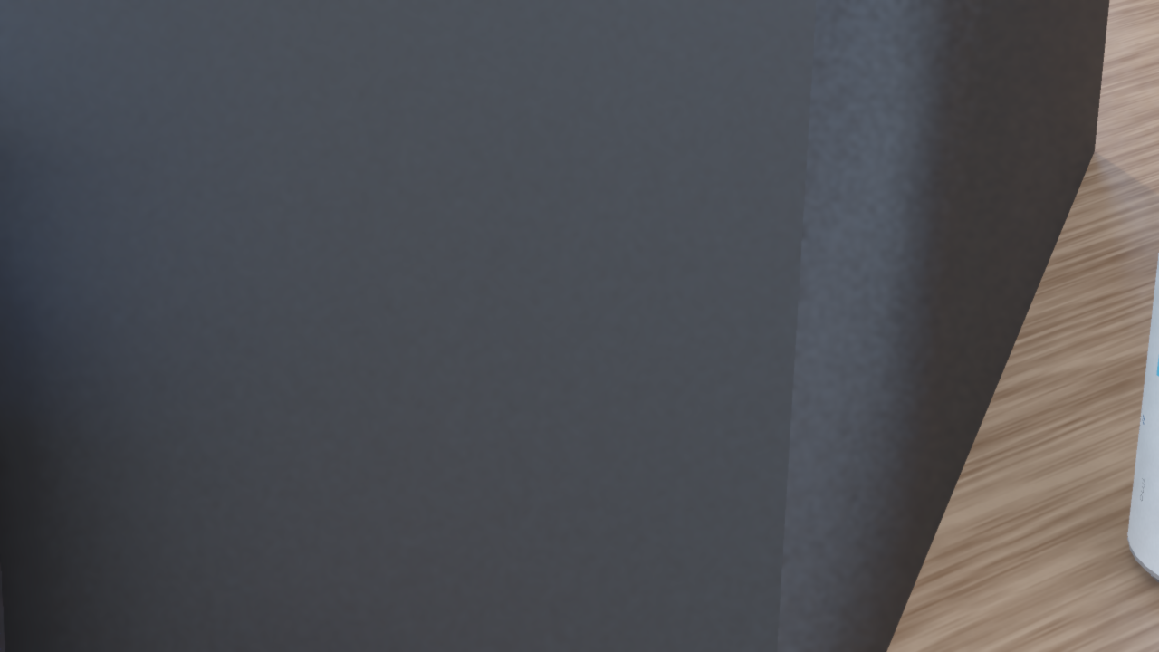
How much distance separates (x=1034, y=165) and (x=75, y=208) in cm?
29.9

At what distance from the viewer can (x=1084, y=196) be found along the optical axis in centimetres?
81.4

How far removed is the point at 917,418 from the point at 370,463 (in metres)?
0.14

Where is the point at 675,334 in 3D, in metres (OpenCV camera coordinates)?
(0.014, 0.001, 0.455)

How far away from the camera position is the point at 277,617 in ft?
1.62

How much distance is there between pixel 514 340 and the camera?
1.519ft

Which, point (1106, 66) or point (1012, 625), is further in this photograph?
point (1106, 66)

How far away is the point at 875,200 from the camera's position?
0.50m

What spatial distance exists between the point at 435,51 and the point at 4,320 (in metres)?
0.09

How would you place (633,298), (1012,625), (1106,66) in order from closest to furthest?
(633,298) < (1012,625) < (1106,66)

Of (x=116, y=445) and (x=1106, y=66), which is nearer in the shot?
(x=116, y=445)

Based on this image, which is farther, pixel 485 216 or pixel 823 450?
pixel 823 450

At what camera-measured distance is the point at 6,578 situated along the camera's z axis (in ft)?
1.66

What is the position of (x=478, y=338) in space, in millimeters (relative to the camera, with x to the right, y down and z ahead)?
(-15, 2, 465)

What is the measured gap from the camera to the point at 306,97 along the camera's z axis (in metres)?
0.46

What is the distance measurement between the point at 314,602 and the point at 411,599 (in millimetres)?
17

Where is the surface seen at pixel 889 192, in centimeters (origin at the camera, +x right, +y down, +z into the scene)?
(5.2, -2.2, 51.4)

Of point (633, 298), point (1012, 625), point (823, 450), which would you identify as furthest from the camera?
point (1012, 625)

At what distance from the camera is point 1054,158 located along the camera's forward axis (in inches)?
29.55

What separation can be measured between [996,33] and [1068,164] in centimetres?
17.2

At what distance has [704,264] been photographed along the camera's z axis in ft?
1.47

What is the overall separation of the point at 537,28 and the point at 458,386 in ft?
0.19

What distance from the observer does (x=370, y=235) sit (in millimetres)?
463
